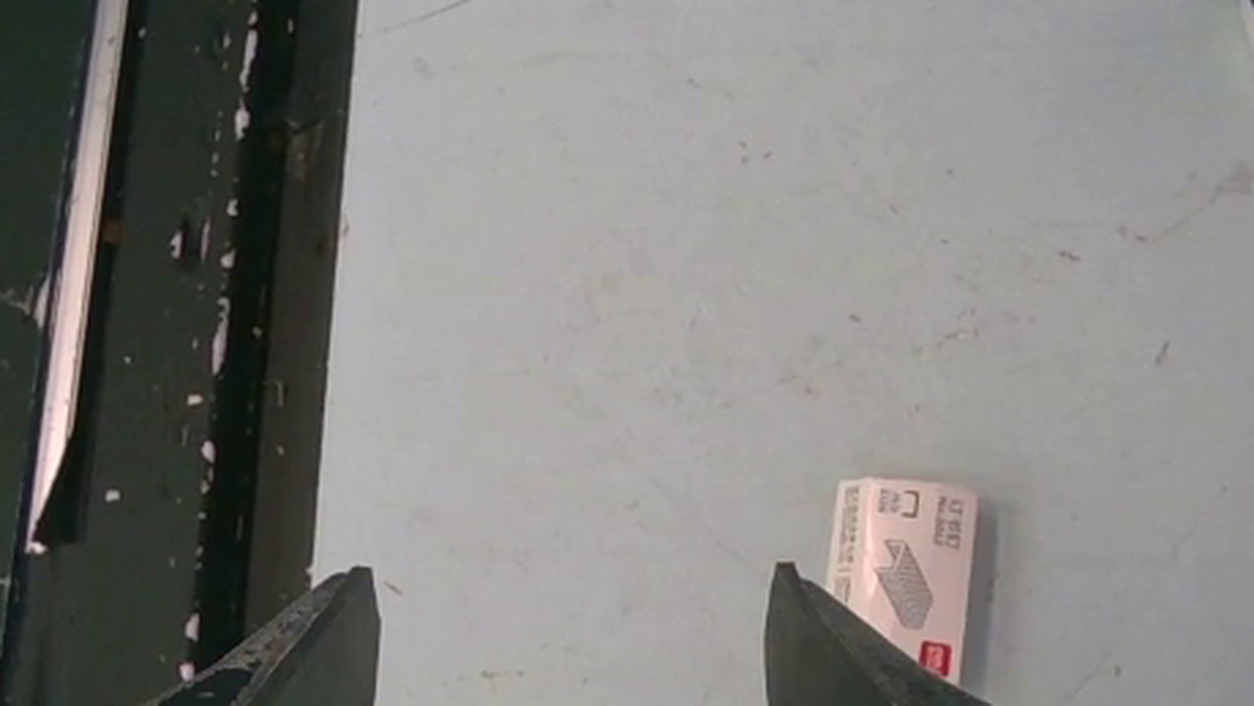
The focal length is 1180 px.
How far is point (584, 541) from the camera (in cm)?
33.9
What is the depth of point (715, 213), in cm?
35.5
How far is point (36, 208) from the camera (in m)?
0.386
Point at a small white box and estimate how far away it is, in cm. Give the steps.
Pixel: (903, 551)
Edges: (831, 569), (969, 584)
Apparent size = √((969 − 831)² + (584 − 569)²) = 139 px
True size ≈ 3.5 cm
Depth = focal length × true size ÷ apparent size = 1180 × 3.5 ÷ 139 = 29.7 cm
